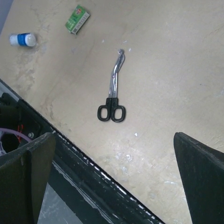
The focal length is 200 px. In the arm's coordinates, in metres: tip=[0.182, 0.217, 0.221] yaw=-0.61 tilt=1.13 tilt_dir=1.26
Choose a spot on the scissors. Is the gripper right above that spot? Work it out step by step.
Scissors: at (113, 95)
Where the gripper would land: (184, 141)
Error right in the picture ≈ -0.133 m
Error up in the picture ≈ 0.090 m
Picture right, in the arm's axes = (cos(yaw), sin(yaw)) = (cos(-0.61), sin(-0.61)) = (0.820, -0.573)
Picture up, in the arm's axes = (-sin(yaw), cos(yaw)) = (0.573, 0.820)
Move = error right · picture right + error up · picture up = -0.133 · (0.820, -0.573) + 0.090 · (0.573, 0.820) = (-0.057, 0.150) m
Target = tip + move = (0.182, 0.217) + (-0.057, 0.150) = (0.125, 0.367) m
Length of the move = √((-0.057)² + 0.150²) = 0.160 m
Lined up (within 0.02 m)? 0.160 ≥ 0.02, so no
